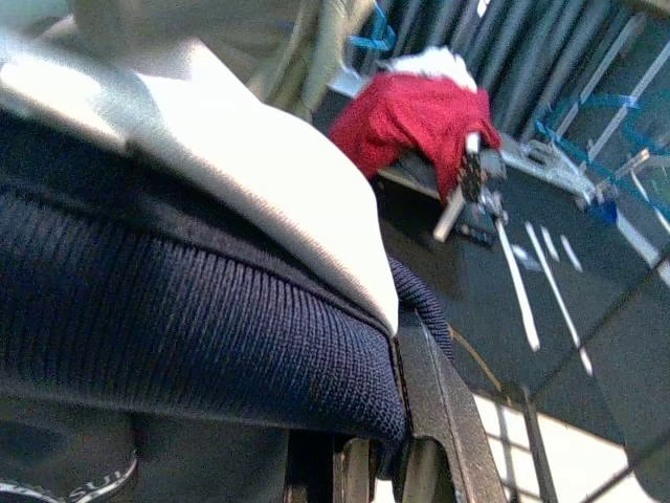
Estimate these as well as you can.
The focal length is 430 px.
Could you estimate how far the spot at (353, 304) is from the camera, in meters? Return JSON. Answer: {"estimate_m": 0.072}
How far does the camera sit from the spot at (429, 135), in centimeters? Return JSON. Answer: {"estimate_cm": 134.7}
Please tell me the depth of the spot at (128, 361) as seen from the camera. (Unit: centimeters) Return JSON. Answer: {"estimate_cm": 5.7}
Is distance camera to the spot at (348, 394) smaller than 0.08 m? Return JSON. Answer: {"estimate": true}
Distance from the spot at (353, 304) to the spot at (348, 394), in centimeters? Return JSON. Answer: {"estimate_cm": 1.5}
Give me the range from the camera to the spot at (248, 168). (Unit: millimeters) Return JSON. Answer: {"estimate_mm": 62}
